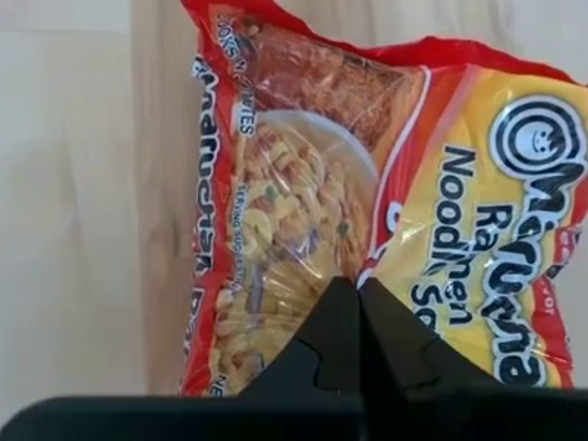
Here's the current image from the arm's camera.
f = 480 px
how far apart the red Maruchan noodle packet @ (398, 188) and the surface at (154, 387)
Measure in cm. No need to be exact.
9 centimeters
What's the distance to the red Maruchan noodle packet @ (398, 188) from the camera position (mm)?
115 millimeters
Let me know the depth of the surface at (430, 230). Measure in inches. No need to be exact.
5 inches
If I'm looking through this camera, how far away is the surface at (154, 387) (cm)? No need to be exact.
13 centimeters
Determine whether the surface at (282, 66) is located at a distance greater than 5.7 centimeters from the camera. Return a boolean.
true
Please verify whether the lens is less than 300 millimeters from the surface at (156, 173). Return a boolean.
true
